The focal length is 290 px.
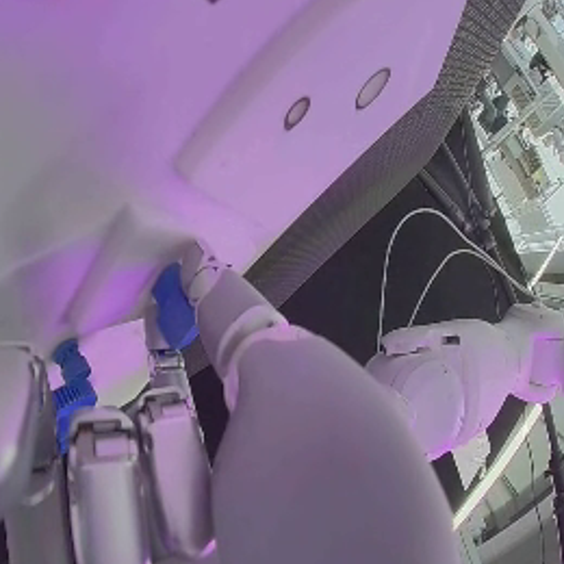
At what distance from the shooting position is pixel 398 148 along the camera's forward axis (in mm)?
309

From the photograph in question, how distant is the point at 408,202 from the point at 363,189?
411mm

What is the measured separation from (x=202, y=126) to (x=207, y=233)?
0.057 meters

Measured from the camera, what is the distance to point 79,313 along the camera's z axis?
0.319 feet

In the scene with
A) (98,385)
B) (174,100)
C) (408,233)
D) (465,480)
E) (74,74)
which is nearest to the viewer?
(74,74)

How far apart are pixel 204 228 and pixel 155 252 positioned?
30 millimetres

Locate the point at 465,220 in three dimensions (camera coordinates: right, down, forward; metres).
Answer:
(0.428, -0.135, 0.635)

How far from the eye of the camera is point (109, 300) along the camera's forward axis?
10.8cm

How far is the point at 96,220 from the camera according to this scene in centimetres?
7.9

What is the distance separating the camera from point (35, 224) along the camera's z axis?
6.0 cm

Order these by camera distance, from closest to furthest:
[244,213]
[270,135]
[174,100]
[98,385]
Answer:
1. [174,100]
2. [270,135]
3. [244,213]
4. [98,385]

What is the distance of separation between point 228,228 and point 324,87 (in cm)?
7.5

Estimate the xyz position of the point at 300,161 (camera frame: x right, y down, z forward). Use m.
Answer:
(0.010, -0.050, 0.150)

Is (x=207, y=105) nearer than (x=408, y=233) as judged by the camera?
Yes

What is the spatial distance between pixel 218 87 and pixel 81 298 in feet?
0.254

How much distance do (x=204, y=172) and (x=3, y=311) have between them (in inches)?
2.97

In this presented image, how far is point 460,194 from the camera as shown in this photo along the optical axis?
2.176 feet

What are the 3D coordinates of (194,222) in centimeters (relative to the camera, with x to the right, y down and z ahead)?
(-3.7, -2.2, 12.5)

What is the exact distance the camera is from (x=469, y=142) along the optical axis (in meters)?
0.584

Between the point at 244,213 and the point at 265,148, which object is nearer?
the point at 265,148

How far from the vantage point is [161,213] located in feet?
0.341

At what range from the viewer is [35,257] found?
65mm

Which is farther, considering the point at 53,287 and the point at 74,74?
the point at 53,287
